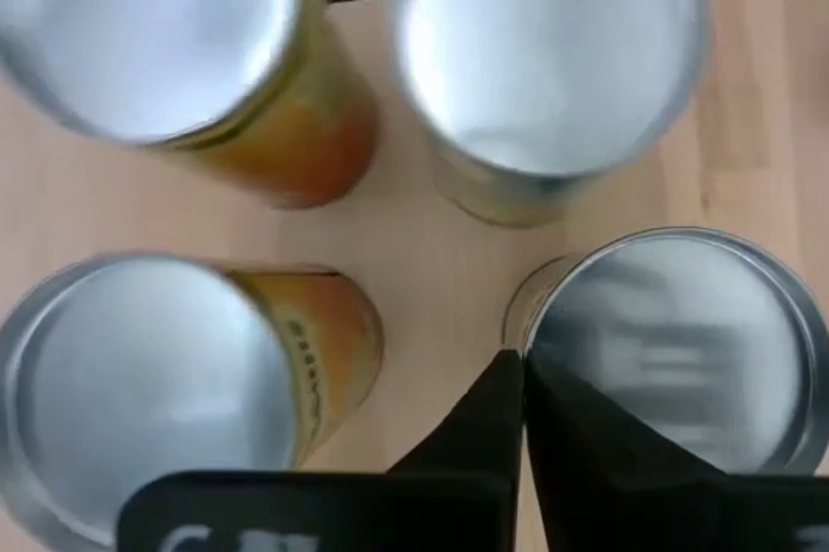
Which direction, left or right, should a viewer glance to move from the silvery can @ (x=549, y=79) over to the silvery-topped can @ (x=211, y=79) in this picture?
Left.
If this image were rotated 180 degrees, which side of the gripper would the silvery-topped can @ (x=211, y=79) be on, right or left?
Right.
If the image were rotated 90 degrees clockwise, would the silvery can @ (x=549, y=79) be above or below the silvery lid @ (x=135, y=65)?
Below.
